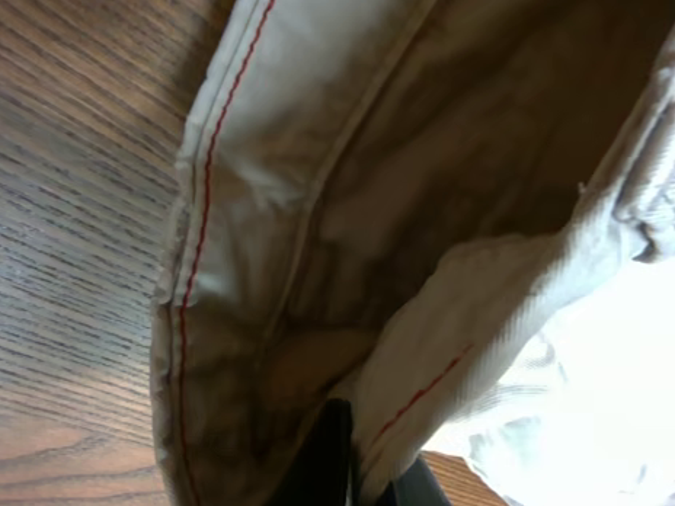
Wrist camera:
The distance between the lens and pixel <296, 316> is 14.3 cm.
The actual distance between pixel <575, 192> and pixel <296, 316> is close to 9.2 cm.
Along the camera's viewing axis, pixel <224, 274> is 13.2 cm out.
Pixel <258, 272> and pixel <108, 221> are 4.1 cm apart.
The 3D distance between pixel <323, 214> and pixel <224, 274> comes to 3.2 cm.
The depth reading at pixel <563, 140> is 13.5 cm.
